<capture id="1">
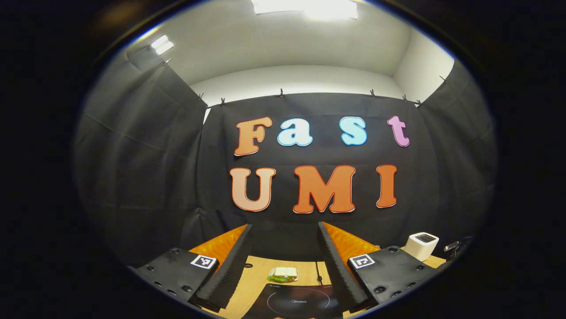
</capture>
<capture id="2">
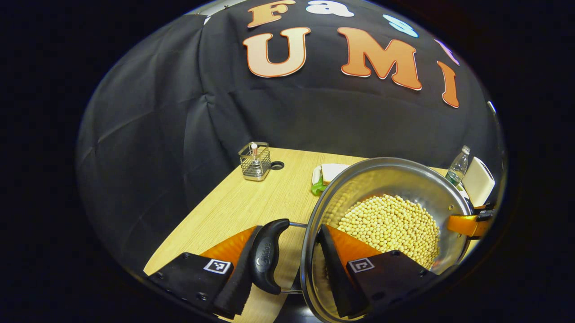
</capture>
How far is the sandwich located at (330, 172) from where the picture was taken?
0.434 m
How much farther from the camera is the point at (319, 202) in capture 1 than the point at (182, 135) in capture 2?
0.192 m
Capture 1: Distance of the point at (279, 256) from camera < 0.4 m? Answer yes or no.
No
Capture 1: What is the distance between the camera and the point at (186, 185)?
0.754 m
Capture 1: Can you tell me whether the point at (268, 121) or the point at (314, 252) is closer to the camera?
The point at (314, 252)
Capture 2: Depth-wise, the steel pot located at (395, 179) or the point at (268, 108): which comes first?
The steel pot located at (395, 179)
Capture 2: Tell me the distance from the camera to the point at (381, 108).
0.439 m
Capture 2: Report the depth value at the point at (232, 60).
0.467 m
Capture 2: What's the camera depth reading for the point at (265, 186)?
0.463 m
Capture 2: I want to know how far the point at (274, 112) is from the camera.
0.622 m
